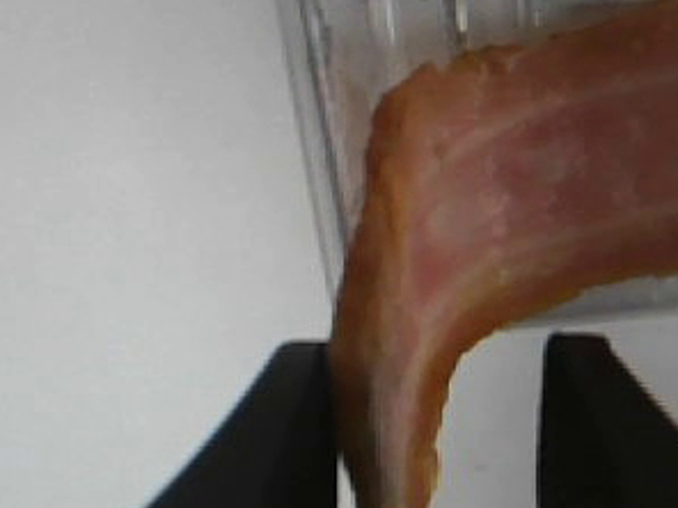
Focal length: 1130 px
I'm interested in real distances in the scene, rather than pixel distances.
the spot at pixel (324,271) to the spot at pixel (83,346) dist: 4.3 centimetres
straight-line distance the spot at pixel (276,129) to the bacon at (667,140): 5.9 centimetres
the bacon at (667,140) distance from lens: 16.2 centimetres
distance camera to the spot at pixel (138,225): 18.2 centimetres
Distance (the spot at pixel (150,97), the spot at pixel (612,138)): 6.9 centimetres
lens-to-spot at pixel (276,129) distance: 17.2 centimetres
